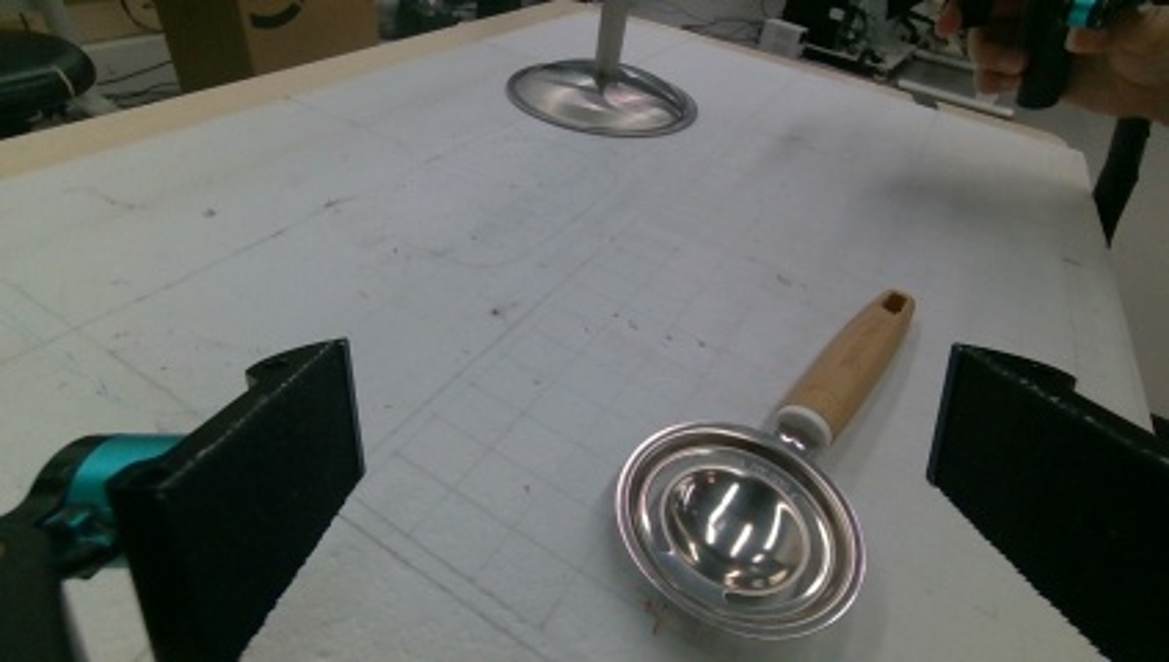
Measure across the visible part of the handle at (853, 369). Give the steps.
Physical size ≈ 2.1 cm
Opposite edges: (827, 348), (872, 385)
Size in the image = √((872 - 827)² + (385 - 348)²) = 58 px
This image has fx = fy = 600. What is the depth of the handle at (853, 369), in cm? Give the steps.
Depth = focal length × physical size / size in the image = 600 × 2.1 / 58 = 21.7 cm
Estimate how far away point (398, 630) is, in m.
0.15
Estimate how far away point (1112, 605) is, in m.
0.06
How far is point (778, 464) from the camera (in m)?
0.20
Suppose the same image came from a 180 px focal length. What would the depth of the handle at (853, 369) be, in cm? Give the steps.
Depth = focal length × physical size / size in the image = 180 × 2.1 / 58 = 6.5 cm
